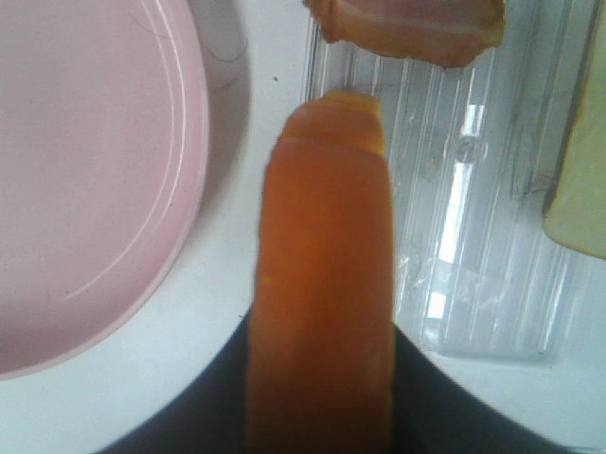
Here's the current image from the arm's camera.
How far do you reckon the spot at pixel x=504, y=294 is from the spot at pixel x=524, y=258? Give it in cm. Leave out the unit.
1.8
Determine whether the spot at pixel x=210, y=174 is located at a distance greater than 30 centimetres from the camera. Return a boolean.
False
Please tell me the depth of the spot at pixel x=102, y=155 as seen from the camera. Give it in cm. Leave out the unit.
18.1
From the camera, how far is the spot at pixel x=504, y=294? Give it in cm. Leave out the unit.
20.5
